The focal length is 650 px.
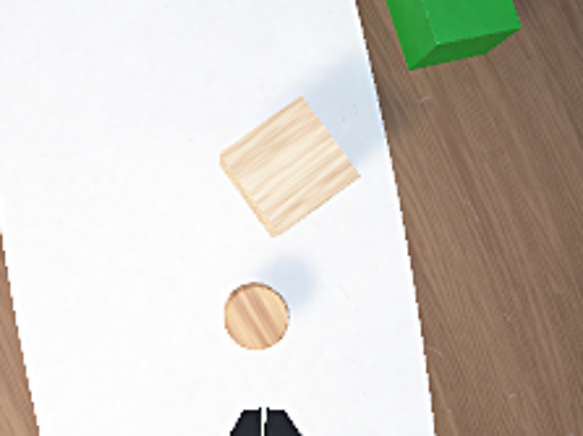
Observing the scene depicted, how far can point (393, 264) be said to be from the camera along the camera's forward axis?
0.34m

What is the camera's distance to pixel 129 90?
12.94 inches

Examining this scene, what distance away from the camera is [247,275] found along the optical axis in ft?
1.09

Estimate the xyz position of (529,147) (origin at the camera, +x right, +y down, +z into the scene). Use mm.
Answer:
(137, -40, 355)

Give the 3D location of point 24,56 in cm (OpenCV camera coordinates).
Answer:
(-14.3, -8.9, 32.3)

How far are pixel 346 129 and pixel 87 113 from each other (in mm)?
137

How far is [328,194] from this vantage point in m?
0.29

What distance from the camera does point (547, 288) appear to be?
352 millimetres

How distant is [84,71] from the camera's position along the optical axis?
326 millimetres

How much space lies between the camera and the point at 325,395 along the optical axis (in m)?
0.33

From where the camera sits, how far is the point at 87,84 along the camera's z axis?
326 millimetres
